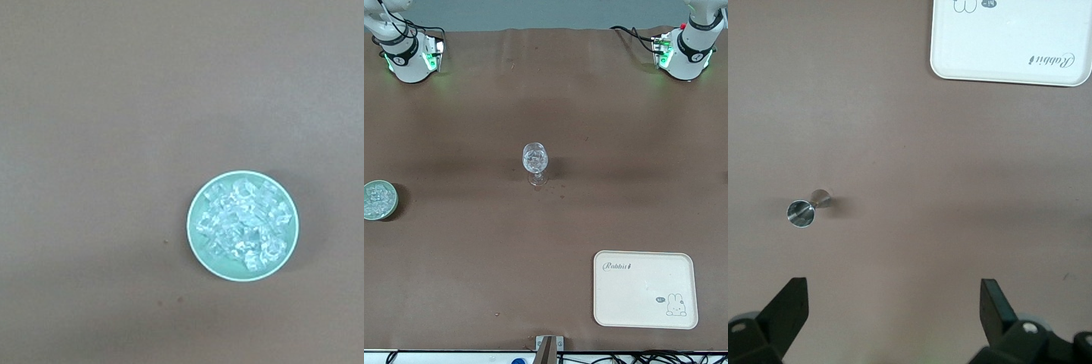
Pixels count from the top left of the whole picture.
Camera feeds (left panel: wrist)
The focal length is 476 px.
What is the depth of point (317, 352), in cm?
64.9
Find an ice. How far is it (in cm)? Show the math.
Location: (243, 226)
Opposite edges: (204, 209), (284, 234)
Size in the image = √((284 - 204)² + (234 - 209)²) = 84 px
Real size ≈ 10.5 cm
Depth = focal length · real size / size in the image = 476 · 10.5 / 84 = 59.5 cm
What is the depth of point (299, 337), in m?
0.646
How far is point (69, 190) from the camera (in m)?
0.618
